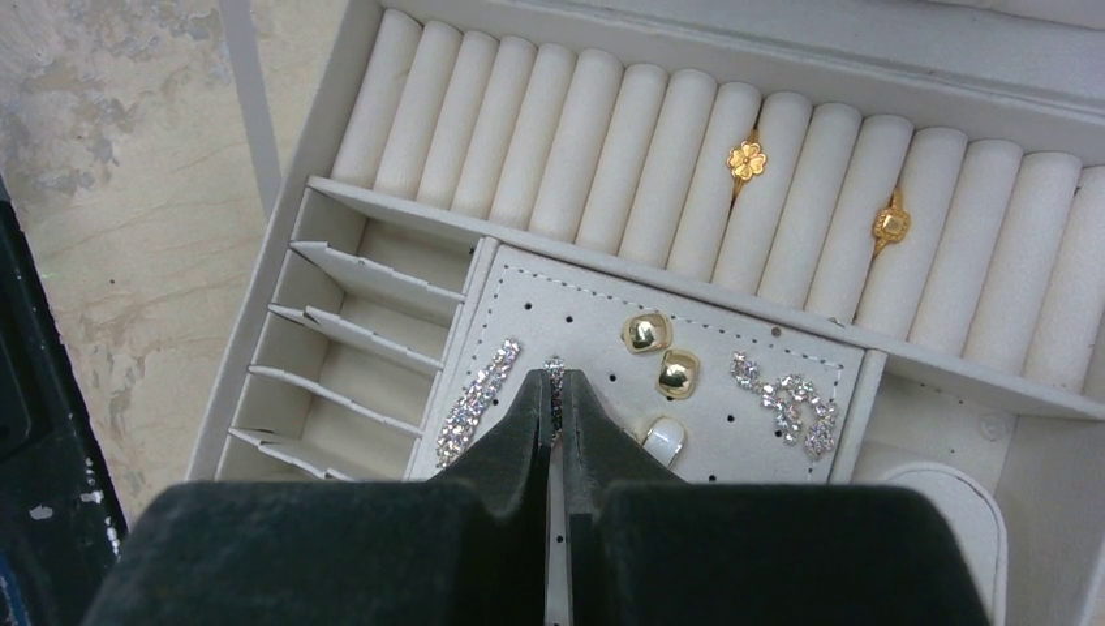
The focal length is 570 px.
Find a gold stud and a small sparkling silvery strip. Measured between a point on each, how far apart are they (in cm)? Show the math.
Gold stud: pixel (646, 331), depth ≈ 15.2 cm
Small sparkling silvery strip: pixel (792, 391), depth ≈ 14.3 cm
Gap in the image plane ≈ 3.9 cm
Depth gap = 15.2 - 14.3 = 0.9 cm
Total distance = √(gap in the image plane² + depth gap²) = √(3.9² + 0.9²) = 4.0 cm
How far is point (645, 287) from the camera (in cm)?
15.6
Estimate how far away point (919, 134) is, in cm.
15.1
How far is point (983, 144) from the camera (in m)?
0.147
